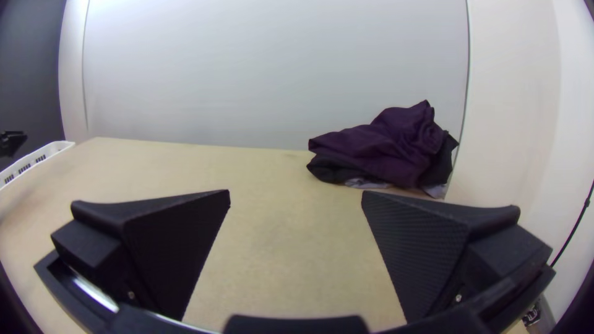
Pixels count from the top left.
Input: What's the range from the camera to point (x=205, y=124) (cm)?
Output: About 70.5cm
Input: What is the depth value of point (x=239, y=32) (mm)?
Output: About 601mm
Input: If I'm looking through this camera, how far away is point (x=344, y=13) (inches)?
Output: About 21.8in
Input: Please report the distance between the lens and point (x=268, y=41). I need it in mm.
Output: About 604mm
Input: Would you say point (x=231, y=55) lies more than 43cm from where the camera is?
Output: Yes
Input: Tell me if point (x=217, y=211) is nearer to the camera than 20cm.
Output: Yes
